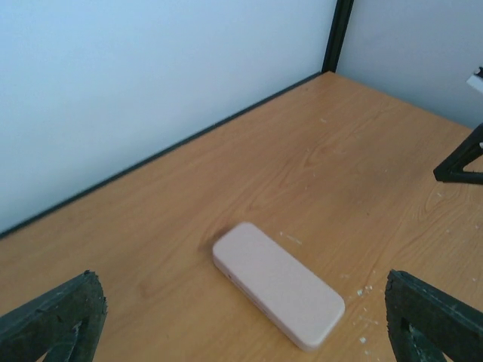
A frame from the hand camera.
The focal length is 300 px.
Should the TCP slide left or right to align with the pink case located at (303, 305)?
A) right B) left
A
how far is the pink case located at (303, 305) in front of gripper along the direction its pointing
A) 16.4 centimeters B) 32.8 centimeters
A
